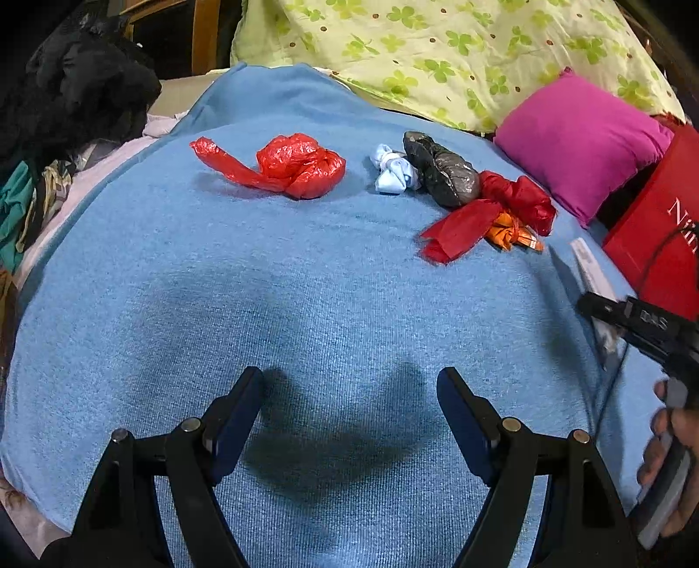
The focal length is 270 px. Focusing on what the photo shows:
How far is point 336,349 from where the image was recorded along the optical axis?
5.48 inches

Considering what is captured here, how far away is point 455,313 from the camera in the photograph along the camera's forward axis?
16.4 centimetres

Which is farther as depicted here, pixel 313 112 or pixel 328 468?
pixel 313 112

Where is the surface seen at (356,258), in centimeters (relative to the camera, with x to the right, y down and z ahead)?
(0.5, -2.8, 18.1)

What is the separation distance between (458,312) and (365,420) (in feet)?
0.305

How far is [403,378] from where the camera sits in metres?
0.135

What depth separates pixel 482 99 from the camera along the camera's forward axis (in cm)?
59.6

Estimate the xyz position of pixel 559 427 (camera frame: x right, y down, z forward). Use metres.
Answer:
(0.138, 0.083, 0.119)

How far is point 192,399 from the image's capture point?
0.110 metres

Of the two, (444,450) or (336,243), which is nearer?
(444,450)

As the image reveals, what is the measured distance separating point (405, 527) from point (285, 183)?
0.249 meters

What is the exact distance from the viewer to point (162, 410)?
0.102m

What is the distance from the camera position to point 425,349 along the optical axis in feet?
0.479

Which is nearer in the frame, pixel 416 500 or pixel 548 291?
pixel 416 500

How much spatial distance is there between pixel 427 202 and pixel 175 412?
10.32 inches

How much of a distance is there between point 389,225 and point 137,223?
0.730ft

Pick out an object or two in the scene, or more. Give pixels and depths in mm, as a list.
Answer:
- red bag (293,165): 200 mm

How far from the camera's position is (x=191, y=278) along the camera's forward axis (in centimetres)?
15.0
